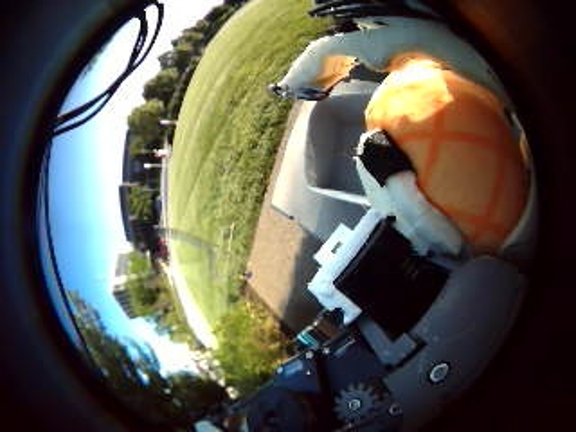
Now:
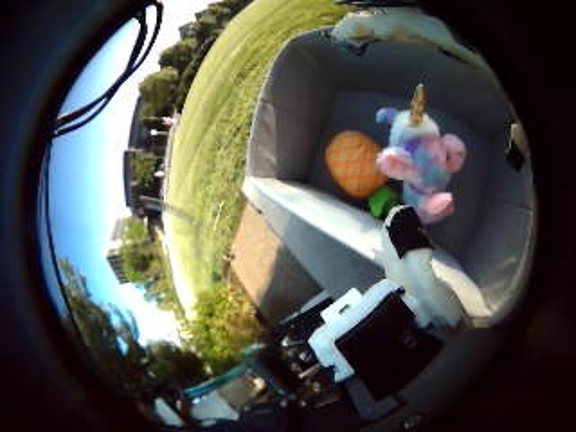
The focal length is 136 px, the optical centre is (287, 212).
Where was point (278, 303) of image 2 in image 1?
[302, 311]
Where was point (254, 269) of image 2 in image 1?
[274, 281]
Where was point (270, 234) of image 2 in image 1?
[287, 244]
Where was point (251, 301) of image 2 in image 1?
[273, 315]
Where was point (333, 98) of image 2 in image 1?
[338, 131]
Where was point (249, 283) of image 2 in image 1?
[270, 297]
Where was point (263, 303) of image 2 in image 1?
[287, 314]
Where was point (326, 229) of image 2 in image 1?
[359, 201]
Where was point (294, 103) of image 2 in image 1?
[321, 141]
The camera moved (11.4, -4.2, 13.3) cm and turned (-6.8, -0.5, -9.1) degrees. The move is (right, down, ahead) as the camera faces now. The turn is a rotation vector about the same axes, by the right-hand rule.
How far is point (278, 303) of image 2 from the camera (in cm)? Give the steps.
Match in image 1: (302, 311)
Lens distortion: too large to triangulate
Depth by eye ≈ 126.1 cm
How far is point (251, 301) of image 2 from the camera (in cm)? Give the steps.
Match in image 1: (273, 315)
Lens distortion: too large to triangulate
Depth by eye ≈ 163.2 cm
